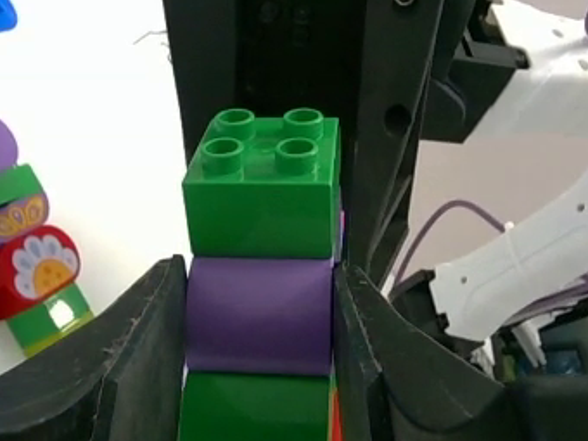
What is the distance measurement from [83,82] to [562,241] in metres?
0.40

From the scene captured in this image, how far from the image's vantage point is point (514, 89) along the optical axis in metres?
0.34

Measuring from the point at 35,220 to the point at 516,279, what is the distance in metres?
0.37

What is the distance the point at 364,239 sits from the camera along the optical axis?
0.668 feet

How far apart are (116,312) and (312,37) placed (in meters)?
0.13

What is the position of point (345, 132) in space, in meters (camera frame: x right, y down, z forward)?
(0.017, -0.030, 0.231)

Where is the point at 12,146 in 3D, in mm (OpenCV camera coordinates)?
(-169, -45, 405)

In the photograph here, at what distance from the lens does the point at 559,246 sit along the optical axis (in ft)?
1.72

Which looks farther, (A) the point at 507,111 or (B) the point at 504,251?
(B) the point at 504,251

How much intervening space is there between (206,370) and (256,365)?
1.2cm

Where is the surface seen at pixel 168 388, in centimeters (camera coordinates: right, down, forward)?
(-2.2, 3.0, 12.1)

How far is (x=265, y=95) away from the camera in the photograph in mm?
226

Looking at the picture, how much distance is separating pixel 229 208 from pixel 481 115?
9.26 inches

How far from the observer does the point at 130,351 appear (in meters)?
0.10

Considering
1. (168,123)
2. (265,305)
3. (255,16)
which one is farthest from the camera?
(168,123)

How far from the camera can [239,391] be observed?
0.15m

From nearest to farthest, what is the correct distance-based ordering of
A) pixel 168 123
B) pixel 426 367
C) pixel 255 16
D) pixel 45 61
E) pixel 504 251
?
pixel 426 367 < pixel 255 16 < pixel 45 61 < pixel 504 251 < pixel 168 123

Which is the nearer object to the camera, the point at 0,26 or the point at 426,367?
the point at 426,367

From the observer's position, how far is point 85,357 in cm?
9.3

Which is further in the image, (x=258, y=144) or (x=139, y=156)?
(x=139, y=156)

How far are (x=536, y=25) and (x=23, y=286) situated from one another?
31.0 cm

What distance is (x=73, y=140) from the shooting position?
50.7 cm

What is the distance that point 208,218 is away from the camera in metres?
0.14
